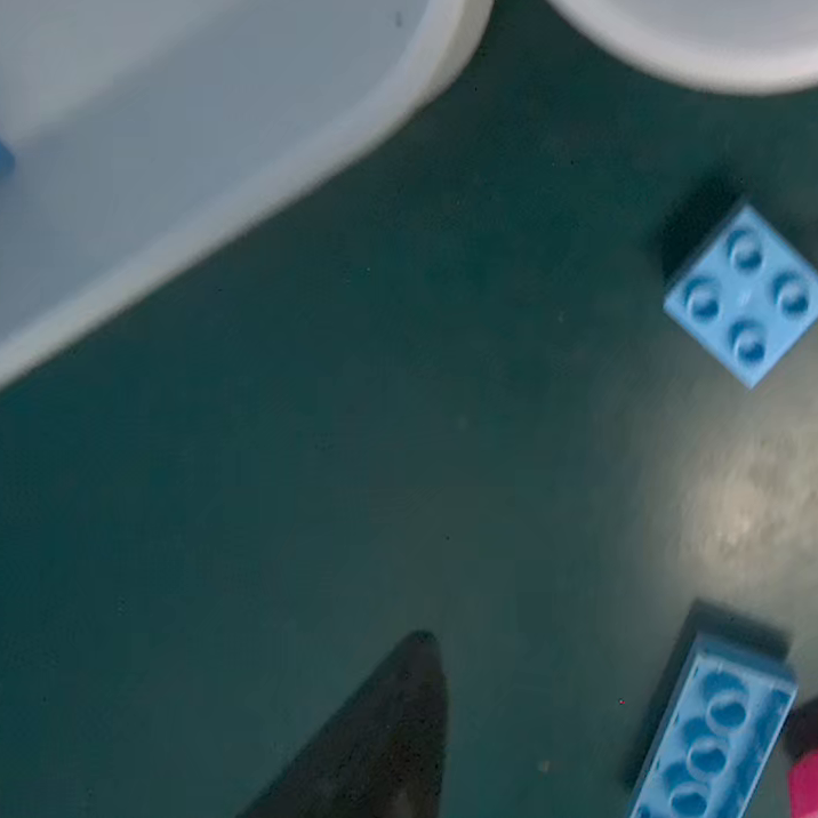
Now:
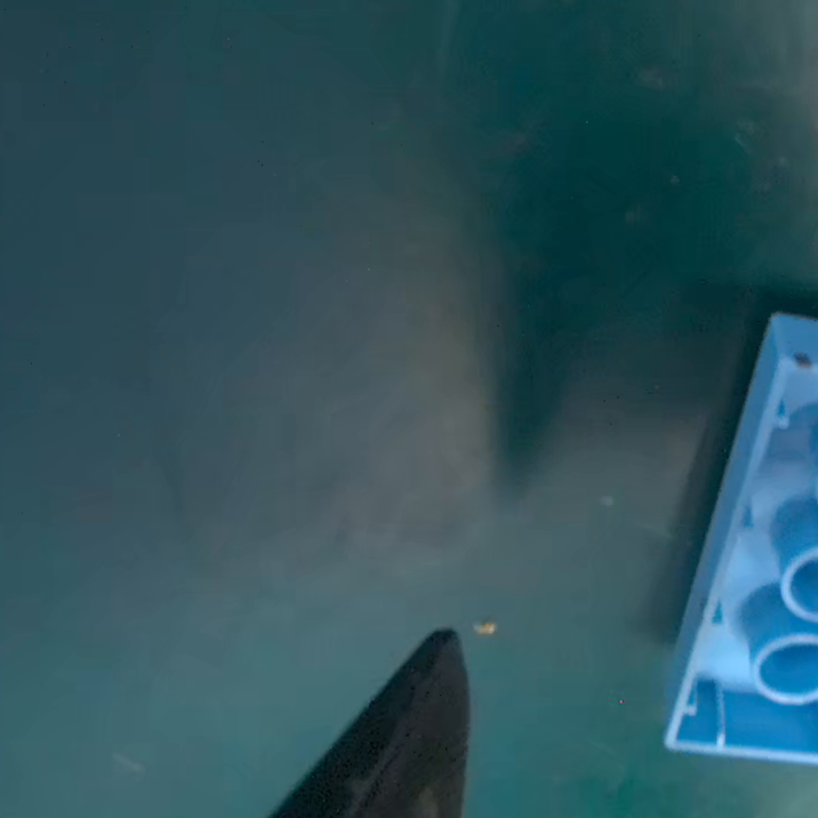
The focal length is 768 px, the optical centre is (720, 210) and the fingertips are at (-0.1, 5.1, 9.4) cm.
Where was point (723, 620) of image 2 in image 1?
[657, 776]
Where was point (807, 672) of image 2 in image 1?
[693, 808]
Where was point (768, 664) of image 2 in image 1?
[675, 801]
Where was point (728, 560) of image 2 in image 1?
[663, 745]
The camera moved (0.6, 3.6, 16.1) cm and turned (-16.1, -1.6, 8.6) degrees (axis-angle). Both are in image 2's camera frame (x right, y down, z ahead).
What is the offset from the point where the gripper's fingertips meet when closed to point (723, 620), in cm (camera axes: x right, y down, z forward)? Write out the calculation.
Same point in image 1: (657, 776)
Lens distortion: small, but non-square pixels can throw off triangulation
Estimated depth ~ 10.7 cm
Right of the camera ~ 0.1 cm
Down from the camera ~ 5.3 cm
From the fingertips = (right, down, depth) - fingertips = (0.1, 5.3, 10.7) - (-0.1, 5.1, 9.4) = (0.2, 0.2, 1.3) cm
Is that point where the fingertips would close? maybe
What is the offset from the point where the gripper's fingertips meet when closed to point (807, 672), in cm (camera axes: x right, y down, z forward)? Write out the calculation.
Same point in image 1: (693, 808)
Lens distortion: small, but non-square pixels can throw off triangulation
Estimated depth ~ 10.8 cm
Right of the camera ~ 1.2 cm
Down from the camera ~ 6.0 cm
From the fingertips = (right, down, depth) - fingertips = (1.2, 6.0, 10.8) - (-0.1, 5.1, 9.4) = (1.3, 0.9, 1.4) cm
Is that point where the fingertips would close? maybe
